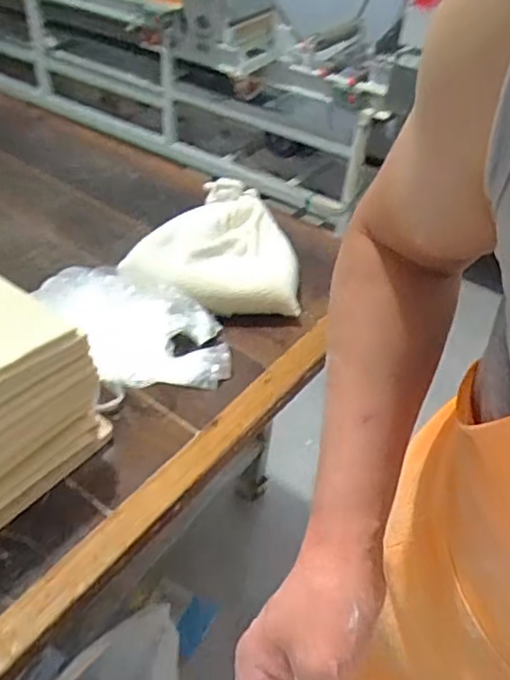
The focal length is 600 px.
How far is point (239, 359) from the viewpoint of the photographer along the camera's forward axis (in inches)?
31.43

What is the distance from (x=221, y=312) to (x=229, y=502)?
756mm

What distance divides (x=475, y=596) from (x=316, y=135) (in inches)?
101.74

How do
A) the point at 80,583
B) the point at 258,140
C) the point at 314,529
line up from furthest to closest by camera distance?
the point at 258,140 > the point at 80,583 > the point at 314,529

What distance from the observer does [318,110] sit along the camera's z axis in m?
2.542

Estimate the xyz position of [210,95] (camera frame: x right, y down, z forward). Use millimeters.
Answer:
(-178, -976, 2371)

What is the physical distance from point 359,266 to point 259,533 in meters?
1.238

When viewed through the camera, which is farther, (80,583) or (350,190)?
(350,190)

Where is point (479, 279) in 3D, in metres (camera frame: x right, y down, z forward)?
(0.164, -0.044, 0.440)

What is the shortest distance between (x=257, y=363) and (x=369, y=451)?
1.368 feet

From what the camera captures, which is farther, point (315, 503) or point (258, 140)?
point (258, 140)

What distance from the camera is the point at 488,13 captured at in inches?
10.26

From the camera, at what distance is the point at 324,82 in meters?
2.439

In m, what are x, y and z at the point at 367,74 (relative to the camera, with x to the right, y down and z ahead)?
(0.405, -0.960, 2.147)

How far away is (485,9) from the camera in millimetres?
258

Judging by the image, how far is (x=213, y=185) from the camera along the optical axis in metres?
1.024

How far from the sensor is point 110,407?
73.2 centimetres

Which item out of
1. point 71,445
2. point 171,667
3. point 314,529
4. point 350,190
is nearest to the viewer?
point 314,529

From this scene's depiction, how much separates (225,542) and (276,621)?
3.840 feet

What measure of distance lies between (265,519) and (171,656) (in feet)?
2.236

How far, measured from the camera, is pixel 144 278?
833 mm

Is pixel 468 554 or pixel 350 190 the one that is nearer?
pixel 468 554

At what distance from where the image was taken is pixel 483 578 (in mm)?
409
